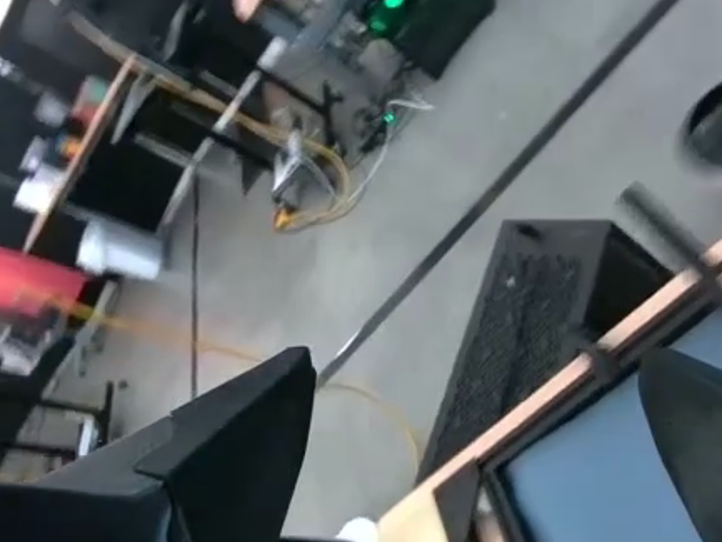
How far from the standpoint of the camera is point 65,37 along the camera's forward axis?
308.3 cm

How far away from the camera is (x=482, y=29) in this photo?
7.759 feet

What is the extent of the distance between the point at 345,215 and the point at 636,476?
2343mm

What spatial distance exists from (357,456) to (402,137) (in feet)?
4.720

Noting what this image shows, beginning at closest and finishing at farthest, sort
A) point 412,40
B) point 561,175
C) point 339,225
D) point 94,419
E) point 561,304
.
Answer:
1. point 561,304
2. point 561,175
3. point 412,40
4. point 339,225
5. point 94,419

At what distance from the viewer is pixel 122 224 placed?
15.619 ft

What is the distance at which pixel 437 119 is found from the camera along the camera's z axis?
237.3 centimetres

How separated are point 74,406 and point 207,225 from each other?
155.7cm

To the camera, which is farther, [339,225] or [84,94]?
[84,94]

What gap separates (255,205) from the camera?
364.6 centimetres

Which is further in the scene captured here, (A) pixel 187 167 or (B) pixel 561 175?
(A) pixel 187 167

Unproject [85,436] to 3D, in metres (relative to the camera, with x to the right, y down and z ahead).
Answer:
(-1.859, 1.130, 3.894)

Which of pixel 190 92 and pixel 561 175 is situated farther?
pixel 190 92

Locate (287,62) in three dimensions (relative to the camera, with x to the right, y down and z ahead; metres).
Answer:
(-0.368, -1.075, 2.867)

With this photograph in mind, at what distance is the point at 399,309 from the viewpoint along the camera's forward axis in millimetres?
2091

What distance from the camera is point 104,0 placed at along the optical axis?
7.716 feet

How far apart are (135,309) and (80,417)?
115.8 cm

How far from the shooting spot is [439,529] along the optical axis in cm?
51.3

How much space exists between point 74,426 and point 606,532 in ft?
14.124

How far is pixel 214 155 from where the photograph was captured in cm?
446.3

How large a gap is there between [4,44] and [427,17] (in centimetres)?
305.8

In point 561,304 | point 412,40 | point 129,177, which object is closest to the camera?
point 561,304

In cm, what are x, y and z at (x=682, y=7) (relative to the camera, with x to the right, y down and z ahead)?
(98.2, -80.8, 154.5)
